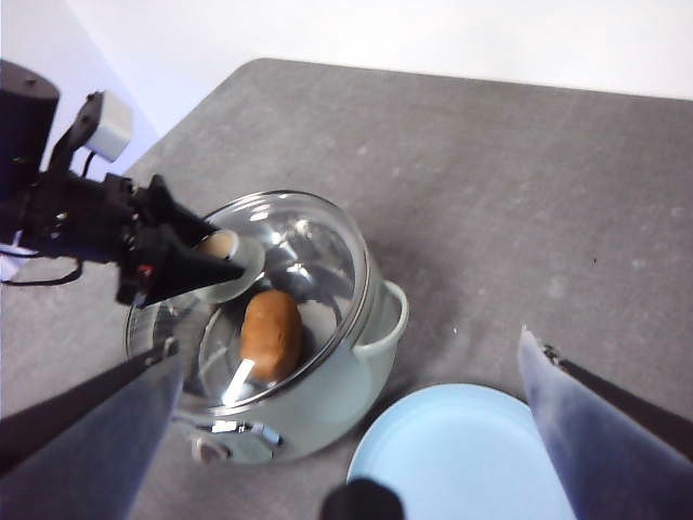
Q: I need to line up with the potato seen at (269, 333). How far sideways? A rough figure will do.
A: Left: 8 cm
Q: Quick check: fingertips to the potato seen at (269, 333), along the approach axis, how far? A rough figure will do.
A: 29 cm
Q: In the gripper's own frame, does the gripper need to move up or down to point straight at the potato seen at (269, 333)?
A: Down
